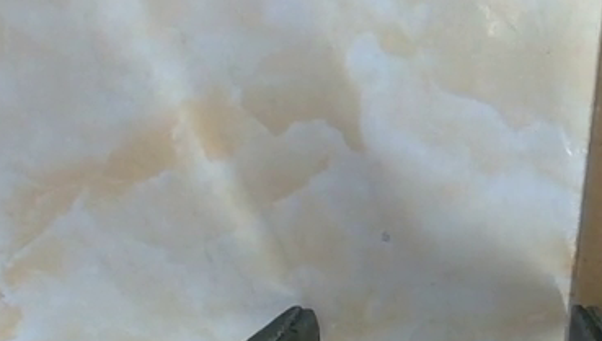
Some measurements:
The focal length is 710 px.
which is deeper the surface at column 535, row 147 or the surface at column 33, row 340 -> surface at column 33, row 340
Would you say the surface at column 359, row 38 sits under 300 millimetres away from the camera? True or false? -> True.
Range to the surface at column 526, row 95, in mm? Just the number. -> 134
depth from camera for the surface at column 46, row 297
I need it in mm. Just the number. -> 159
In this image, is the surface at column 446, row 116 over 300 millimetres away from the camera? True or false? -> False.
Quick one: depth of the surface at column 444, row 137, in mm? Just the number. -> 139
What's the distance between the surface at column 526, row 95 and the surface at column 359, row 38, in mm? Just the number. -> 34
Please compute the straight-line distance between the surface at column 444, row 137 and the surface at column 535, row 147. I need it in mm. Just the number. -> 19
